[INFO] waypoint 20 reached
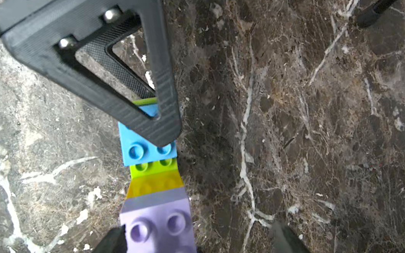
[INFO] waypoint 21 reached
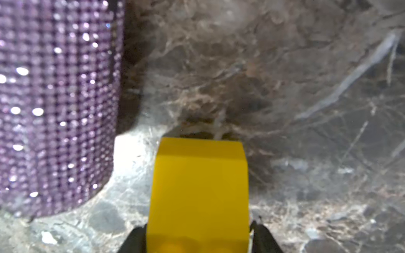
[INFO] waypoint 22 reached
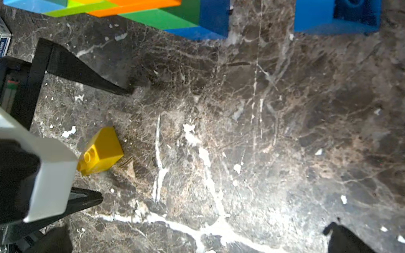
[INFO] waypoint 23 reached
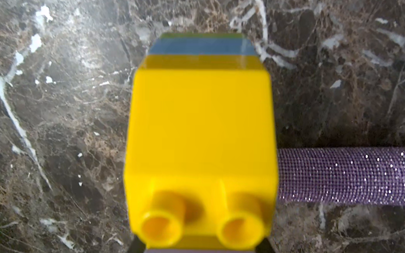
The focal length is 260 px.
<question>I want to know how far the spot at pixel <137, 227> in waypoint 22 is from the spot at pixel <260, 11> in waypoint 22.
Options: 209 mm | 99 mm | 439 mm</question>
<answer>209 mm</answer>
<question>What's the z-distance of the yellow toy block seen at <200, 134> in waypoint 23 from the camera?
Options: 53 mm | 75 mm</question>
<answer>53 mm</answer>
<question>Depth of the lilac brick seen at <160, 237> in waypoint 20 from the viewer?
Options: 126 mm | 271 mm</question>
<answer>126 mm</answer>
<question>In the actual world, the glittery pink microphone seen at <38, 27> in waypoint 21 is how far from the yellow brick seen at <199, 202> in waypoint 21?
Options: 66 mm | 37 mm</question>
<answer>66 mm</answer>
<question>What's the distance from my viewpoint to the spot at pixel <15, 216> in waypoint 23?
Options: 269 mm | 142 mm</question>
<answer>269 mm</answer>
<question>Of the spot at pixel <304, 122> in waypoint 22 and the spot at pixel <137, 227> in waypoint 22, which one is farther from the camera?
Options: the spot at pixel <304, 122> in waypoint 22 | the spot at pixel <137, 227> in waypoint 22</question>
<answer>the spot at pixel <137, 227> in waypoint 22</answer>
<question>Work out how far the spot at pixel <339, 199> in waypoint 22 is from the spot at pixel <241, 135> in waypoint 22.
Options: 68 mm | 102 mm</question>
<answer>68 mm</answer>
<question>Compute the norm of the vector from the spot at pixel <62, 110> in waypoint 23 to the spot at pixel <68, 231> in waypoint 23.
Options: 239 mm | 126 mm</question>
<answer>126 mm</answer>
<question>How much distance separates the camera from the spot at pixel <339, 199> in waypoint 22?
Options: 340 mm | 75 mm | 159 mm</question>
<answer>159 mm</answer>
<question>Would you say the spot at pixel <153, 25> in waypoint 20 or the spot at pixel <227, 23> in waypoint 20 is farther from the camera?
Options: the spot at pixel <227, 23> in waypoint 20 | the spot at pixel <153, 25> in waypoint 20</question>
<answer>the spot at pixel <227, 23> in waypoint 20</answer>
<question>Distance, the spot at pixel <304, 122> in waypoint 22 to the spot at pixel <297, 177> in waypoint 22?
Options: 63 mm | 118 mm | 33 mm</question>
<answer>33 mm</answer>
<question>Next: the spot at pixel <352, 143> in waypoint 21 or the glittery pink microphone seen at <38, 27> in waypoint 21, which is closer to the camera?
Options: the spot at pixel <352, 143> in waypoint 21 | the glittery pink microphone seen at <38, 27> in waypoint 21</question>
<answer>the glittery pink microphone seen at <38, 27> in waypoint 21</answer>
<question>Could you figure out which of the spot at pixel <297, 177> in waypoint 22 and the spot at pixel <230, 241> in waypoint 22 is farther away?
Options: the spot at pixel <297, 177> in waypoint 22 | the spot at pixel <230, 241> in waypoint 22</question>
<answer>the spot at pixel <230, 241> in waypoint 22</answer>
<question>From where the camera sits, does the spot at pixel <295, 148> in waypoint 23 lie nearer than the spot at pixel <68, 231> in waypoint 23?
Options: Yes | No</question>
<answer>Yes</answer>
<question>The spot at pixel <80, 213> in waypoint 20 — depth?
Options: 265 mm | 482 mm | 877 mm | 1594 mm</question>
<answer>265 mm</answer>
